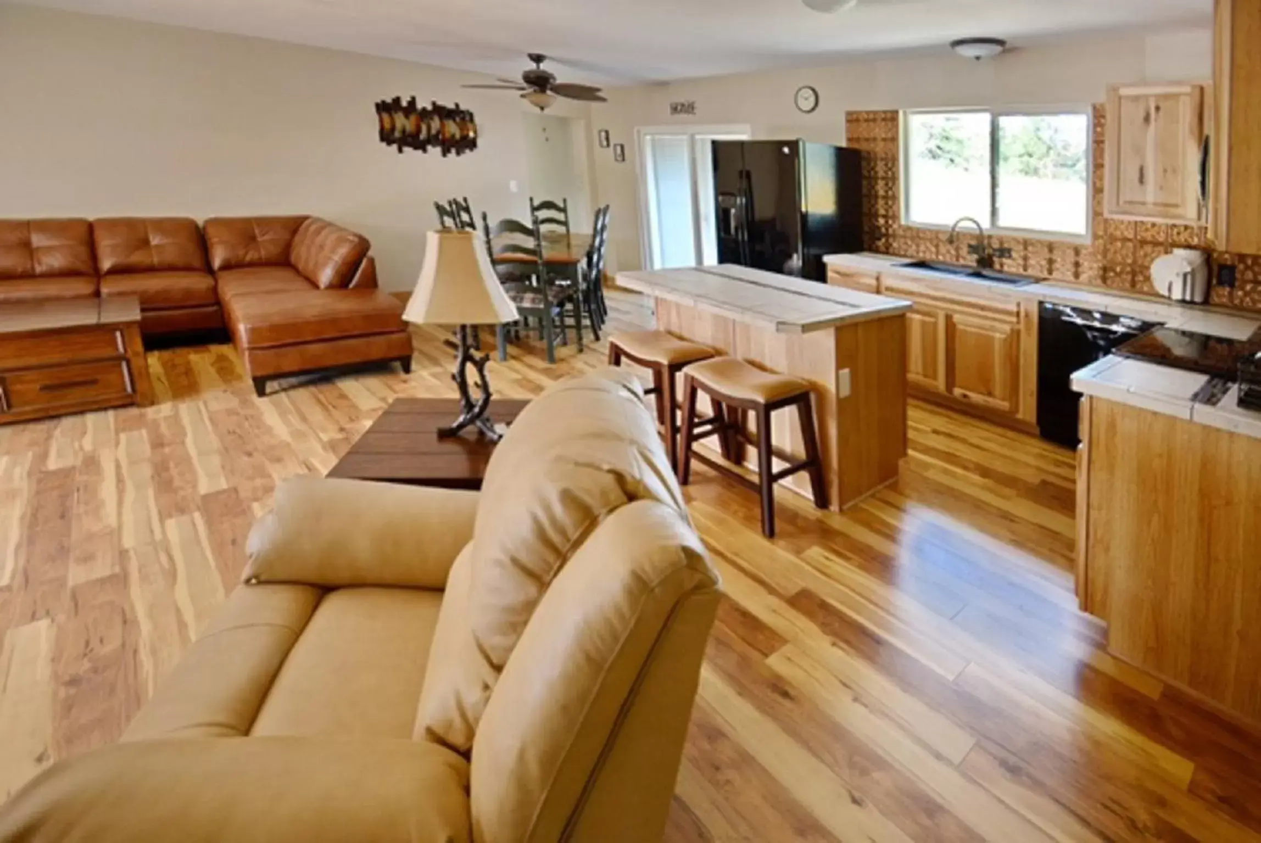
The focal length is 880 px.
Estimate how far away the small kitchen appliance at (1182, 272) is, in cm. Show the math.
Edge pixels: (1149, 275), (1208, 275)
Real span ~ 26.2 cm
Span in the image = 1208 - 1149 = 59 px
Distance = focal length * real span / span in the image = 880 * 26.2 / 59 = 390.8 cm
